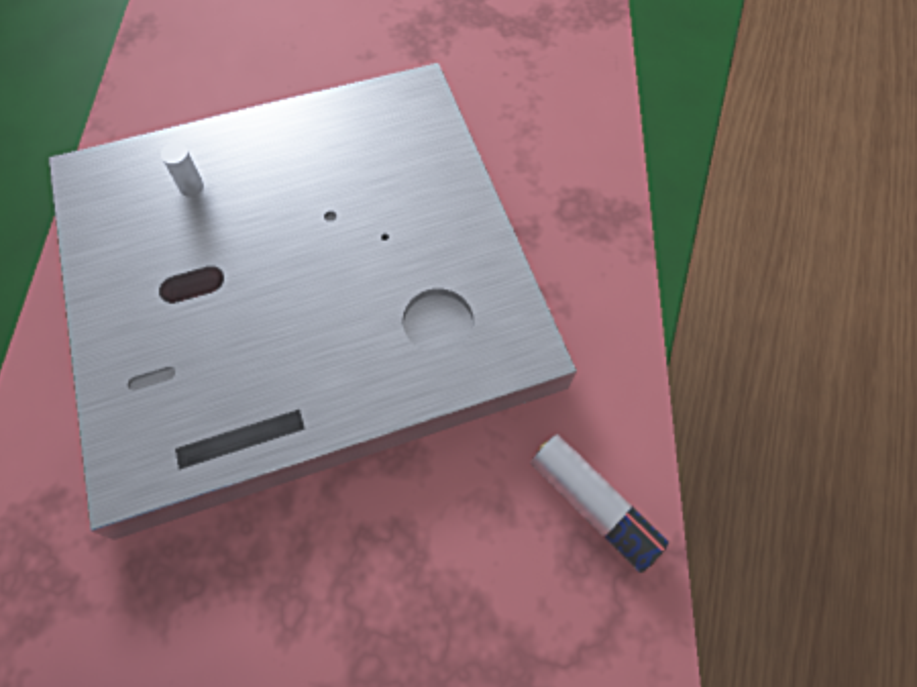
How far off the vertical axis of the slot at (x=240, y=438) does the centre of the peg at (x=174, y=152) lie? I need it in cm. 13.9 cm
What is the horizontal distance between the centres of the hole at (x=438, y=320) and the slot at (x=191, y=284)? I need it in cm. 12.0 cm
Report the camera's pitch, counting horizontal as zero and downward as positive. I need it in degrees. 67°
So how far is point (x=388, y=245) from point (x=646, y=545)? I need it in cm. 18.0 cm
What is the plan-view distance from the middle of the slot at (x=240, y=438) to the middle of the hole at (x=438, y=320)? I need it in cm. 10.3 cm
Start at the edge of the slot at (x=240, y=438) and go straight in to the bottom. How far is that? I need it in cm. 1.8 cm
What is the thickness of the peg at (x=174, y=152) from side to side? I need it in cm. 1.3 cm
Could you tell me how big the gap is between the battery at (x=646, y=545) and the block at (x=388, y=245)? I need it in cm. 2.1 cm
